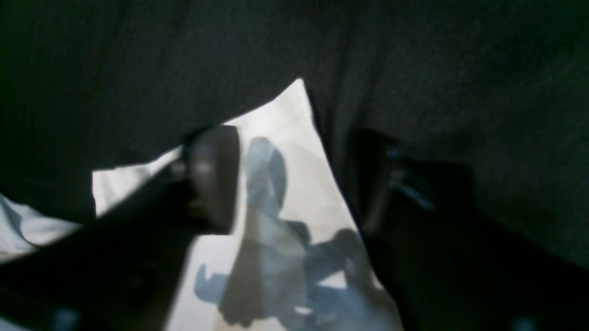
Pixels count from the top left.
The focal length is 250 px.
In camera coordinates, the point at <346, 92> has a depth of 4.6 inches.
Between the point at <173, 125> and the point at <534, 234>, the more distant from the lens is the point at <173, 125>.
In terms of distance to the camera, between the point at <489, 112> and the point at <42, 85> the larger belongs to the point at <42, 85>.
The point at <562, 205> appears at a camera distance of 3.5 inches.
The point at <32, 34> sits 8.5 inches from the camera.
